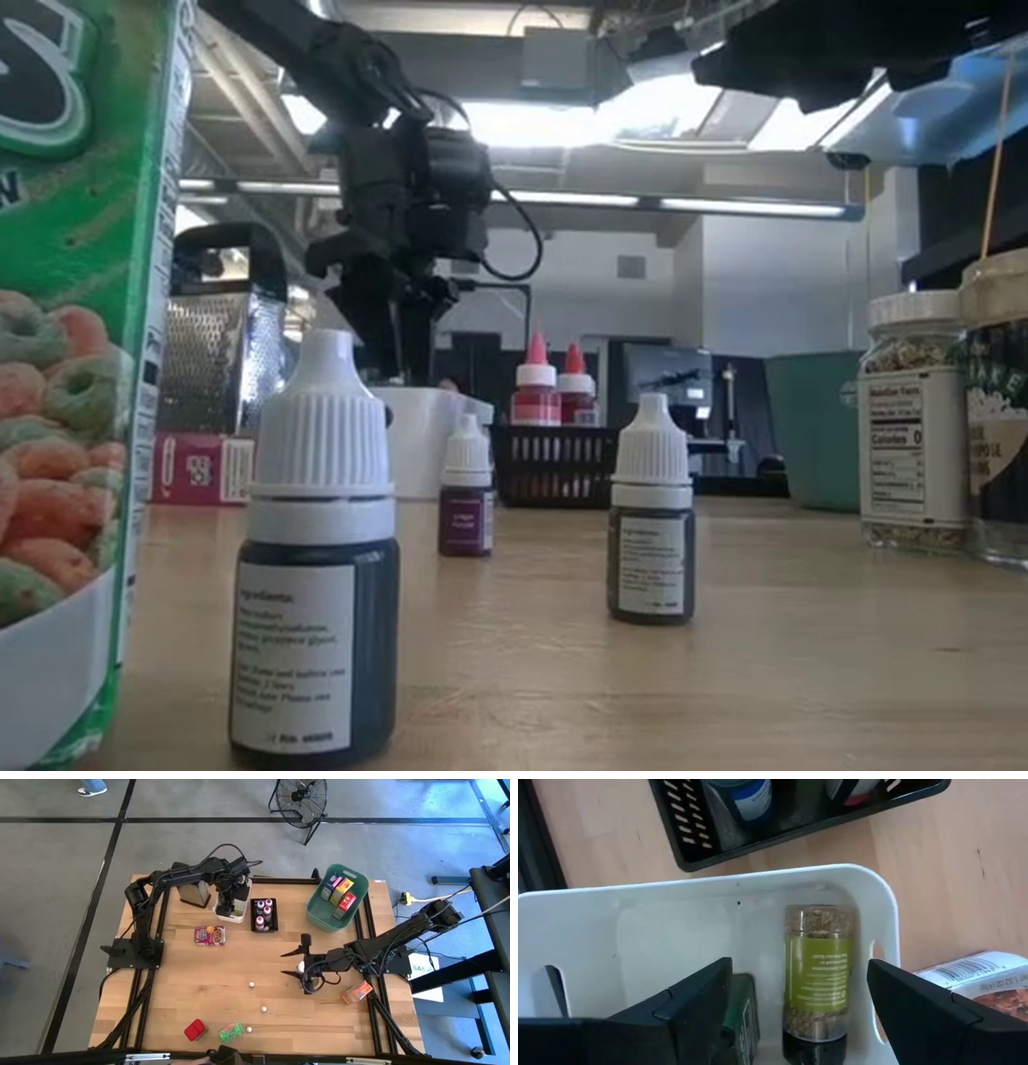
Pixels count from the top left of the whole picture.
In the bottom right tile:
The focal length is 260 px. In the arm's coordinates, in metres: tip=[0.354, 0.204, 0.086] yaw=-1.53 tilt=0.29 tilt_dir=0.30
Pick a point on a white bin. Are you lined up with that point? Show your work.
White bin: pixel (881, 922)
Going straight down, the gripper lands at: (798, 949)
Offset right in the picture: about 0.044 m
Offset up in the picture: about 0.018 m
Picture right, in the arm's axes = (cos(yaw), sin(yaw)) = (cos(-1.53), sin(-1.53)) = (0.041, -0.999)
Picture up, in the arm's axes = (-sin(yaw), cos(yaw)) = (0.999, 0.041)
Move = offset right * picture right + offset up * picture up = 0.044 * (0.041, -0.999) + 0.018 * (0.999, 0.041) = (0.020, -0.043) m
New position = tip + move = (0.354, 0.204) + (0.020, -0.043) = (0.374, 0.161) m
Distance to move = sqrt(0.020^2 + (-0.043)^2) = 0.047 m
Lined up (within 0.02 m)? 0.047 >= 0.02, so no
